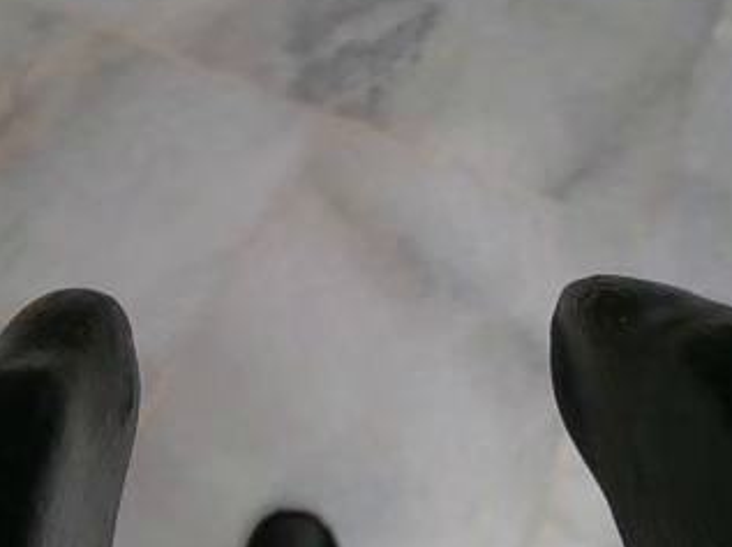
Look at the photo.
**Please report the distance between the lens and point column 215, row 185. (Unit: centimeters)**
72.0 centimeters

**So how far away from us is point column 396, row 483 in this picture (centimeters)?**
69.1 centimeters

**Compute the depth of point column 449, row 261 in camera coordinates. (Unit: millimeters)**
727 millimeters

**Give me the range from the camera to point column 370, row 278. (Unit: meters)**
0.718 meters

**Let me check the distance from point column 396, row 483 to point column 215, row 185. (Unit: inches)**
10.4 inches

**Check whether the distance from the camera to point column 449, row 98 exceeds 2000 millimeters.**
no

